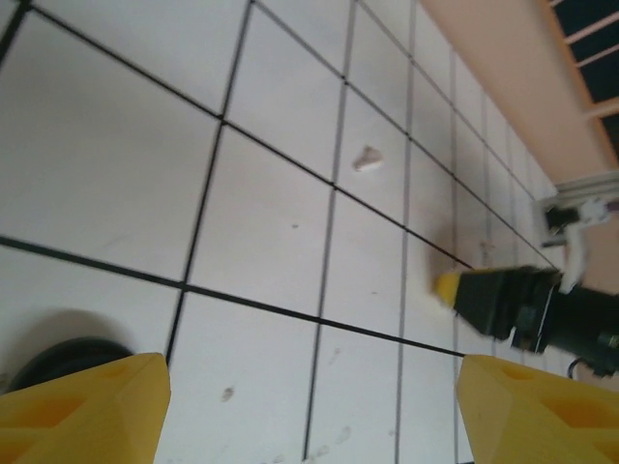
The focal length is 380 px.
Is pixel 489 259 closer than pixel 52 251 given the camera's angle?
No

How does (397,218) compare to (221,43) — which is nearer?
(221,43)

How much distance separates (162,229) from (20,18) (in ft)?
0.34

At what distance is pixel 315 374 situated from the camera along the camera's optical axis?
246mm

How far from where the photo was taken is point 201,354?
7.61 inches

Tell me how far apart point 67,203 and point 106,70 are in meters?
0.07

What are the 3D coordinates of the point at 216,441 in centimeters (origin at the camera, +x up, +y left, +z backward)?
(-10.4, 4.6, -19.1)

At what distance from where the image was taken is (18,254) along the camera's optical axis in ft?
0.48

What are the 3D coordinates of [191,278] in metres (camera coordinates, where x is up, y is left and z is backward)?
(-0.023, 0.060, -0.196)

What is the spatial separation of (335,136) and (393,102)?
11.0cm

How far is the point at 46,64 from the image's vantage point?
16.4cm

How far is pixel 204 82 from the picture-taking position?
0.22 m

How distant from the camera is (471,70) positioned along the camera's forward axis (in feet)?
1.83

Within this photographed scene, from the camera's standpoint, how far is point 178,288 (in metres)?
0.19

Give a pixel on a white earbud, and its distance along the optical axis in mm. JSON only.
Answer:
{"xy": [368, 158], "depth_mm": 325}

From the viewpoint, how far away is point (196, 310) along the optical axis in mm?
195

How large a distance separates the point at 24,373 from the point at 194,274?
82 millimetres

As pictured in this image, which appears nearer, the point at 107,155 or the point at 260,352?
the point at 107,155
